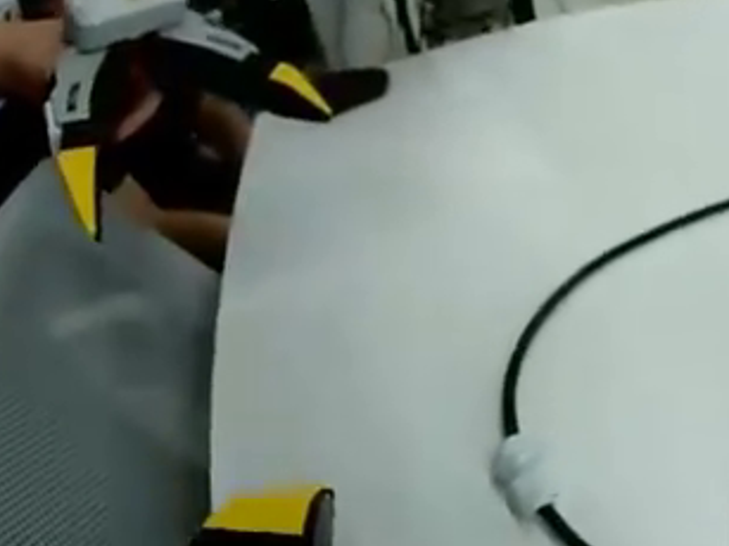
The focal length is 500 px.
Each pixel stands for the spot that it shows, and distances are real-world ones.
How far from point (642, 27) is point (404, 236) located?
16.55 inches

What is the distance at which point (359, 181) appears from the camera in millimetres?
411

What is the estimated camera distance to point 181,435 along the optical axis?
0.972 feet

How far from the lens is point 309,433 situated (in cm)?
25.7

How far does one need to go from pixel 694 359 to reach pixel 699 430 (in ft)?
0.130

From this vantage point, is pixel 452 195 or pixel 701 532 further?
pixel 452 195

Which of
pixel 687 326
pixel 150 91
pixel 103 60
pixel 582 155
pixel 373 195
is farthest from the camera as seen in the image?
pixel 373 195

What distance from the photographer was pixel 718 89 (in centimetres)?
34.4

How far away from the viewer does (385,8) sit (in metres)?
1.574

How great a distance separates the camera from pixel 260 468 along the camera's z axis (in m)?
0.252

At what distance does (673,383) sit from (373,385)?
0.151 metres

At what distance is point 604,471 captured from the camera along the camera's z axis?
0.184m

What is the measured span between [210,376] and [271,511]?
26.4 cm

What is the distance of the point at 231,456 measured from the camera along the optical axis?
0.866 ft

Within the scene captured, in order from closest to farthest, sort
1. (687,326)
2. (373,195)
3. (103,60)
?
(687,326) → (103,60) → (373,195)

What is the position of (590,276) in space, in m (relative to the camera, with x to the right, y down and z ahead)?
(0.125, 0.003, 0.260)

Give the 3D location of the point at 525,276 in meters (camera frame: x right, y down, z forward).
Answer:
(0.092, 0.002, 0.278)

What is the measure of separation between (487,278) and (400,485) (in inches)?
5.16

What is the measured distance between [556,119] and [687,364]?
256 mm

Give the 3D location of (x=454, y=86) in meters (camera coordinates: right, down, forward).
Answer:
(0.086, -0.192, 0.489)

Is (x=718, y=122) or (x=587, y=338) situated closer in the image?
(x=587, y=338)

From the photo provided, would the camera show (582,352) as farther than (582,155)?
No

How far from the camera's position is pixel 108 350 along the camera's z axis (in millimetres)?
294
